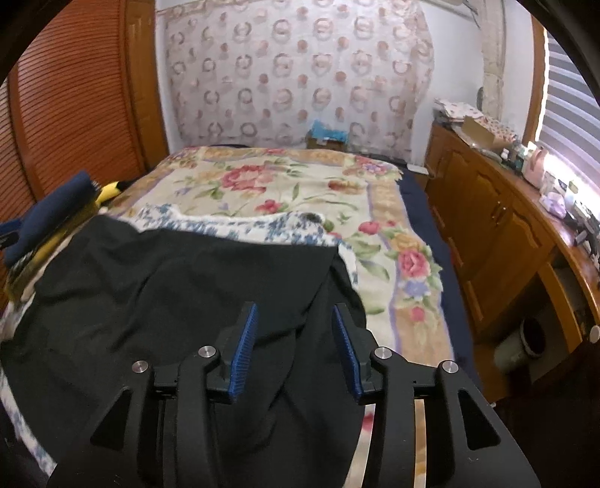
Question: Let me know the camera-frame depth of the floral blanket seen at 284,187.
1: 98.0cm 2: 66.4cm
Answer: 1: 98.0cm

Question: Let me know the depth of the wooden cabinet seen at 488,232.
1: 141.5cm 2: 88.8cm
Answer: 2: 88.8cm

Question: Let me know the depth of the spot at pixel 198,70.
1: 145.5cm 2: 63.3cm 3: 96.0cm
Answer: 1: 145.5cm

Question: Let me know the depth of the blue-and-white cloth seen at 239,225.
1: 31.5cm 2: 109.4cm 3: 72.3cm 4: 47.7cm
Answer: 3: 72.3cm

